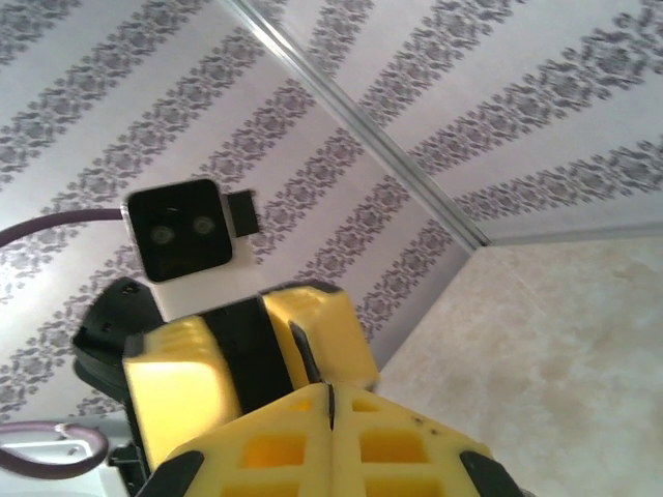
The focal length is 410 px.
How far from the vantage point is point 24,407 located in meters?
0.68

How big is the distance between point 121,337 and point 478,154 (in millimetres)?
592

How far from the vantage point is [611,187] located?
51.8cm

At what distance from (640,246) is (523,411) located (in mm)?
243

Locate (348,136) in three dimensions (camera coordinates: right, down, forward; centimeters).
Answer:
(3.4, -23.5, 82.1)

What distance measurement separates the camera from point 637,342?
395 millimetres

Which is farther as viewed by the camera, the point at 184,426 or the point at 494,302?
the point at 494,302

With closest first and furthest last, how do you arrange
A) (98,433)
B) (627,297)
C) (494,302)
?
(98,433) → (627,297) → (494,302)

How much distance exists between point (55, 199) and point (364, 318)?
0.60m

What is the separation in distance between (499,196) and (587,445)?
444 millimetres

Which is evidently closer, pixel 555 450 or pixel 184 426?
pixel 184 426

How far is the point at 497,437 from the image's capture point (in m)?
0.45

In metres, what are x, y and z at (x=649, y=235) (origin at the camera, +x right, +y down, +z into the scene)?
(0.383, -0.021, 0.486)

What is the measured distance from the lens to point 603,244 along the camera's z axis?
534mm

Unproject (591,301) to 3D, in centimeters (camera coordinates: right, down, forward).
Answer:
(30.8, 5.8, 48.0)

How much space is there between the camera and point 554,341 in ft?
1.58

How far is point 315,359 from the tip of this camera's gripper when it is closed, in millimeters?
19

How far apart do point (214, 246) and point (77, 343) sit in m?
0.12

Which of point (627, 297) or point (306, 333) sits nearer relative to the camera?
point (306, 333)

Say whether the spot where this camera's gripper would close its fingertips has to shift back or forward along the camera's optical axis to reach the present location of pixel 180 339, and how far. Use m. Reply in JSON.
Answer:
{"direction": "forward", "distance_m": 0.039}

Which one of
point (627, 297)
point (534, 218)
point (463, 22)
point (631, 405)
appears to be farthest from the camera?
point (534, 218)

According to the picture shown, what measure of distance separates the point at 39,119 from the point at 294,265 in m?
0.51

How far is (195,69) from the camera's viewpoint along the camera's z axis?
754mm

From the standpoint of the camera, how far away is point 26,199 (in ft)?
2.25

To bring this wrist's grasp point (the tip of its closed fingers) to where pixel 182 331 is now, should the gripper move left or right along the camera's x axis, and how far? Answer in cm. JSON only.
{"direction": "left", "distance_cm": 5.2}

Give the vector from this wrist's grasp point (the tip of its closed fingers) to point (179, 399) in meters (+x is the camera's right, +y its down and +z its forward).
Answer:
(-0.041, 0.004, 0.014)

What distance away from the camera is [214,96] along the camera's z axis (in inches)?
30.01
